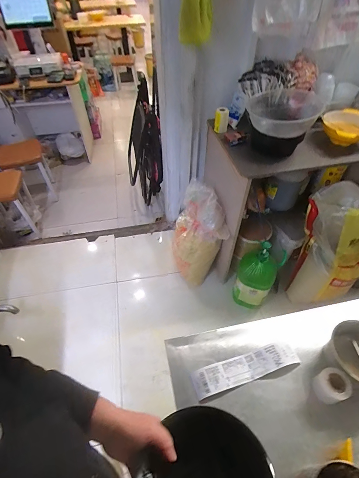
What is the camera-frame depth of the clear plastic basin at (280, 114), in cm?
110.0
